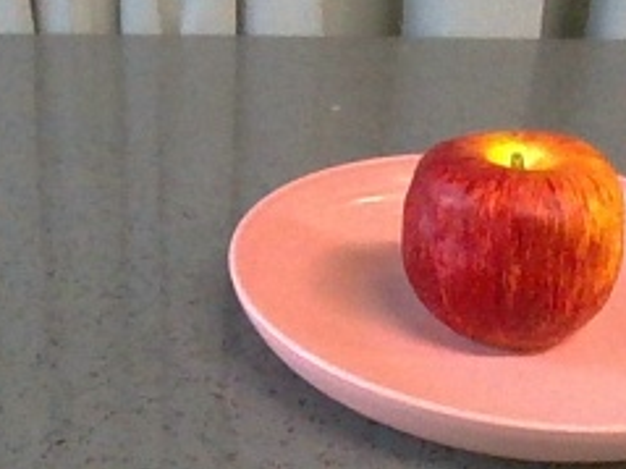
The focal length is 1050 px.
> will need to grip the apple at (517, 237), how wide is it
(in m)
0.068 metres
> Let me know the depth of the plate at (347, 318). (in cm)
36.8 centimetres
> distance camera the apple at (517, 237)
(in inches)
12.3 inches
